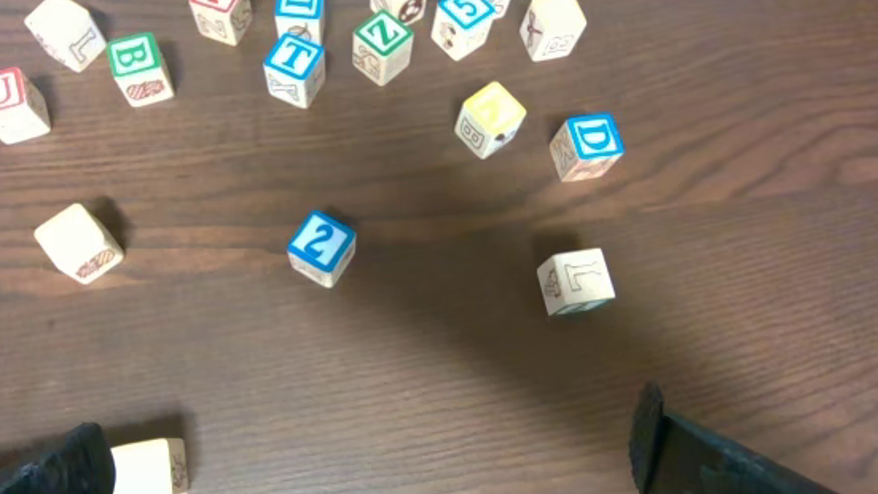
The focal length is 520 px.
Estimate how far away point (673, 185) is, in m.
0.349
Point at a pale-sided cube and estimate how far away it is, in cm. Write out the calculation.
Pixel: (574, 279)
Endpoints: (543, 289), (608, 273)
Size in the image = sqrt((608 - 543)^2 + (289 - 273)^2) = 67 px
Real size: about 3.7 cm
Depth = focal length * real size / size in the image = 520 * 3.7 / 67 = 28.7 cm
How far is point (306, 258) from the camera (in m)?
0.290
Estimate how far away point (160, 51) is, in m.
0.334
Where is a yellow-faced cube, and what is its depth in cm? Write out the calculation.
Pixel: (493, 113)
Endpoints: (465, 143), (513, 96)
Size in the image = sqrt((513 - 465)^2 + (143 - 96)^2) = 67 px
Real size: about 4.1 cm
Depth = focal length * real size / size in the image = 520 * 4.1 / 67 = 31.8 cm
